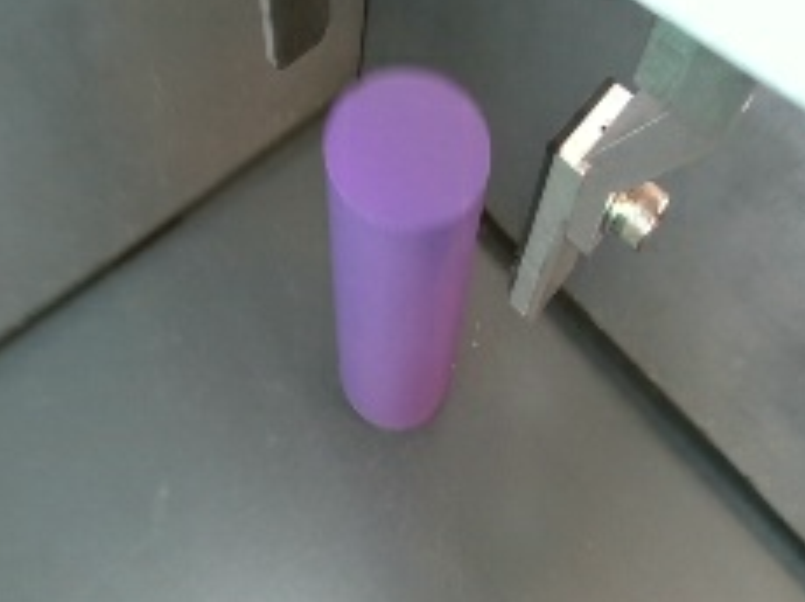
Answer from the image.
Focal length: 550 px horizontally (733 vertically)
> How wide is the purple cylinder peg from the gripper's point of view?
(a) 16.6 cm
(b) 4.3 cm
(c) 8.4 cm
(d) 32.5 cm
(b)
